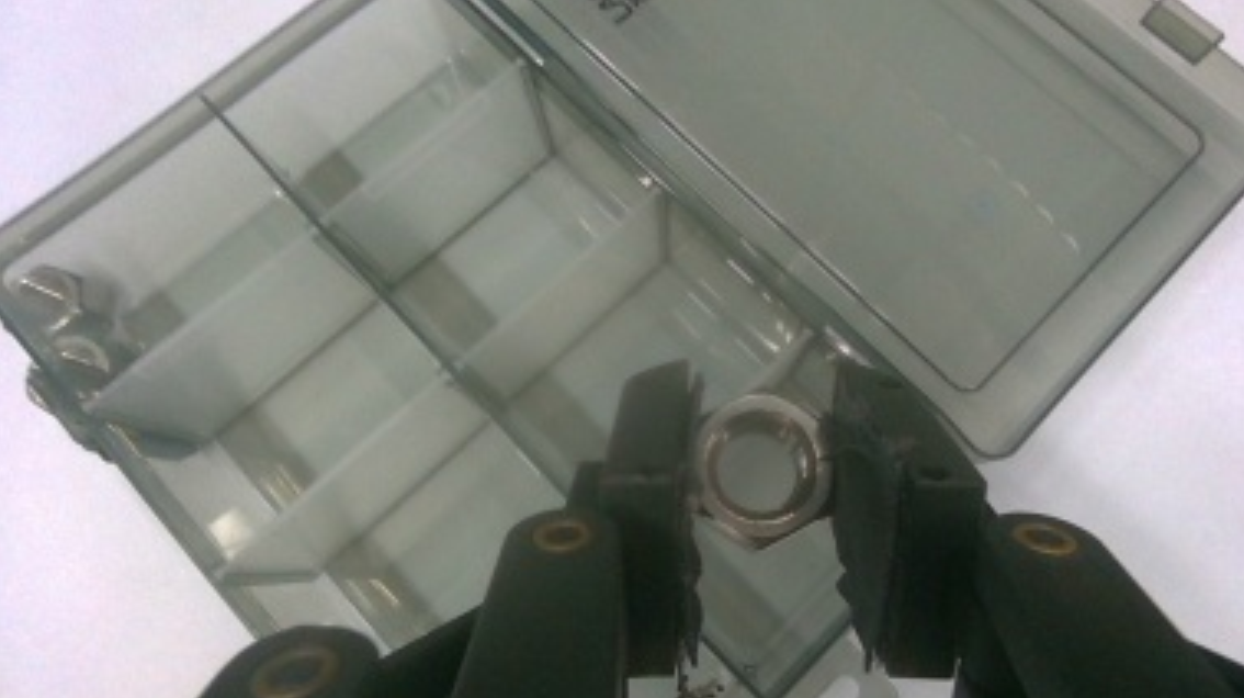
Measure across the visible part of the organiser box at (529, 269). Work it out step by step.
Actual size ≈ 30.9 cm
Endpoints: (61, 419), (1221, 49)
Size in pixels = √((1221 − 61)² + (419 − 49)²) = 1218 px
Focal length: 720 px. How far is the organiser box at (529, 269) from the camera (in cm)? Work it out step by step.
Distance = focal length × actual size / size in pixels = 720 × 30.9 / 1218 = 18.3 cm
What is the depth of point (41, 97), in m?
0.217
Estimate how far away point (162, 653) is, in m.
0.184
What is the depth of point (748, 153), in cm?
20.5
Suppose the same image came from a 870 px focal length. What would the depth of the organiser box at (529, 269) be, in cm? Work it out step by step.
Distance = focal length × actual size / size in pixels = 870 × 30.9 / 1218 = 22.1 cm
